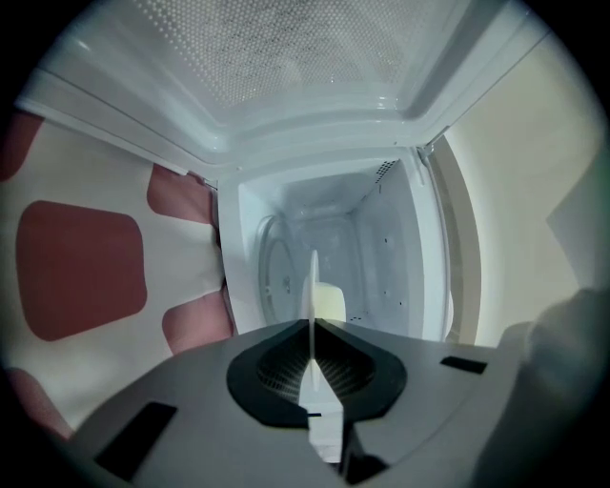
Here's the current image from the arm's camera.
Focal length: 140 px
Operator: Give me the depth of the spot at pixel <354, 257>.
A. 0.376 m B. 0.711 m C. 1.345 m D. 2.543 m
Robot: A
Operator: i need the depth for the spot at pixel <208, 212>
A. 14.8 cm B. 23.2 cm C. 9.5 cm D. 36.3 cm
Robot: A
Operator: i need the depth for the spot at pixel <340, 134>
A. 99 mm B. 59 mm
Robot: A
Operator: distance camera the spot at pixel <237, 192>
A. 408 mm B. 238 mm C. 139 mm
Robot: C
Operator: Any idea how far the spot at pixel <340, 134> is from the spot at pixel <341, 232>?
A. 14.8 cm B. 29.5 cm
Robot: B
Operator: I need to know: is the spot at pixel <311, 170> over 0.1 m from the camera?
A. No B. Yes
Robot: B
